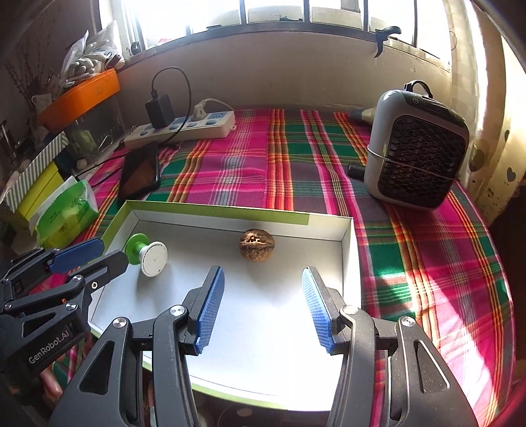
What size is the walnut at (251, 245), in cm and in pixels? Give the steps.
True span: about 3.0 cm
Edge pixels: (238, 245), (274, 245)
Span in the image = 274 - 238 = 36 px
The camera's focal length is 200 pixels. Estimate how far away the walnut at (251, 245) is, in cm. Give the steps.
Distance = focal length * true span / span in the image = 200 * 3.0 / 36 = 16.7 cm
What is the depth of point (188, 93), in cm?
41.9
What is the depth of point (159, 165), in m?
0.30
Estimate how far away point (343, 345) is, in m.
0.06
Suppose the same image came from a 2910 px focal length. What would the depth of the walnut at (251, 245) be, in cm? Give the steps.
Distance = focal length * true span / span in the image = 2910 * 3.0 / 36 = 242.5 cm
